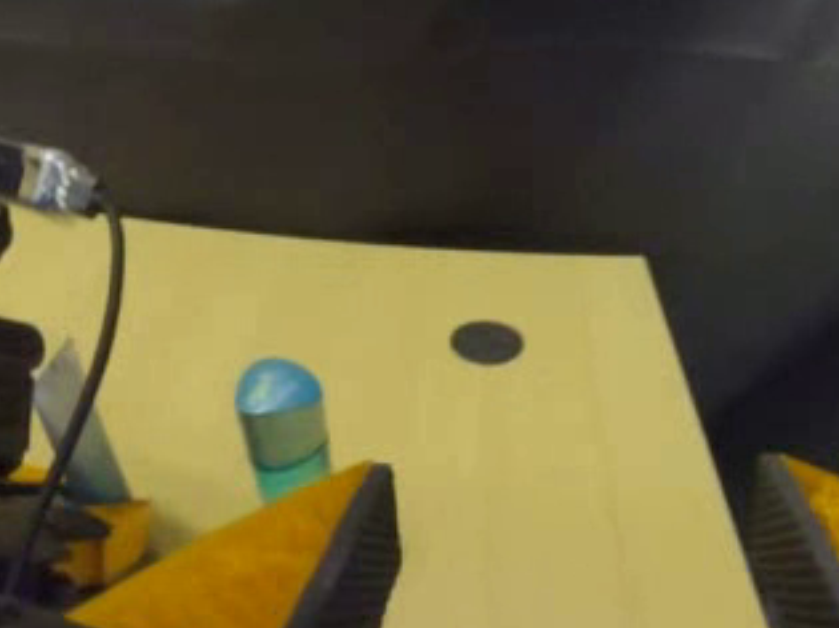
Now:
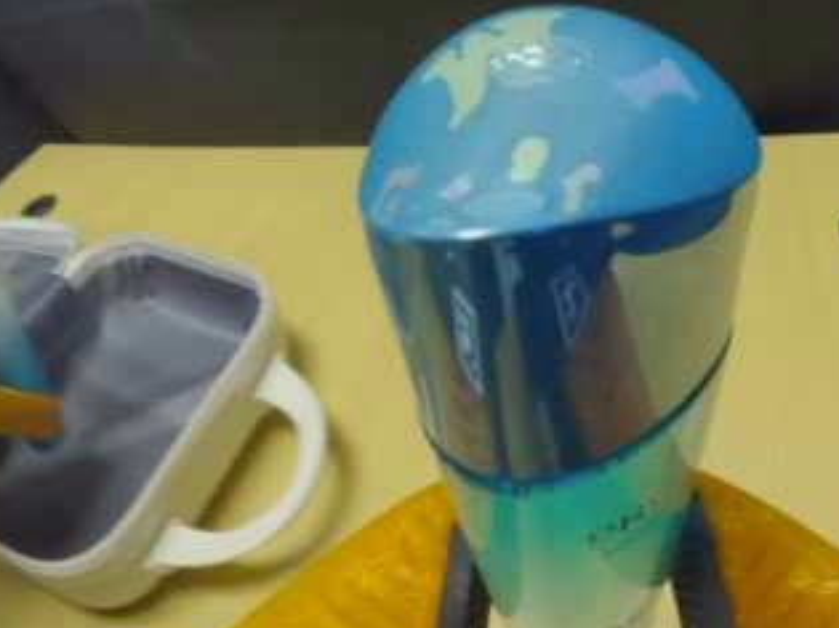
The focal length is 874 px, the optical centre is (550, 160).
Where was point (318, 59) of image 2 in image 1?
[11, 128]
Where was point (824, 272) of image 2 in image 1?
[424, 379]
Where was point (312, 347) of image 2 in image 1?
out of view
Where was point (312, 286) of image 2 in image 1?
out of view
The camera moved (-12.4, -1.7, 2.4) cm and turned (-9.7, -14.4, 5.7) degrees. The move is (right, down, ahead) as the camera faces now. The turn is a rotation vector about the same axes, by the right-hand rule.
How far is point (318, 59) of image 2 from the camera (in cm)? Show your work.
In image 1: (11, 128)
Lens distortion: too large to triangulate
Estimated depth: about 87.7 cm
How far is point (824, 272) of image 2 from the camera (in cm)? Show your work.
In image 1: (424, 379)
Lens distortion: too large to triangulate
Estimated depth: about 61.0 cm
